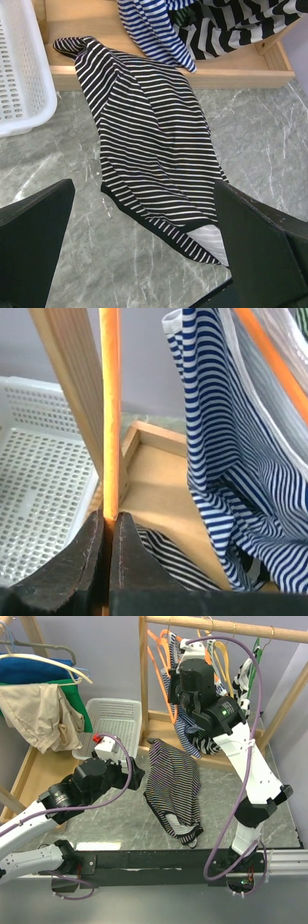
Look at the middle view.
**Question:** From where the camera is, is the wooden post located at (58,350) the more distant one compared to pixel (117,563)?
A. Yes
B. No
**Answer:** A.

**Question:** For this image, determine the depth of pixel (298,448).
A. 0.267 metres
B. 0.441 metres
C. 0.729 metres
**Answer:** A.

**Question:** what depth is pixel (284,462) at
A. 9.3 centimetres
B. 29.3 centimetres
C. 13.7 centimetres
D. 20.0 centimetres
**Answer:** B.

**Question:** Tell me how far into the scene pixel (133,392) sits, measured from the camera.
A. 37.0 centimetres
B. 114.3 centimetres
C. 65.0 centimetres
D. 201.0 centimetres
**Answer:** C.

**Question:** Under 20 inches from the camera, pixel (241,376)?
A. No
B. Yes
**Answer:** B.

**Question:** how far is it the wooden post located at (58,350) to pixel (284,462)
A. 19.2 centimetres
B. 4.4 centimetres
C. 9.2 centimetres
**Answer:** A.

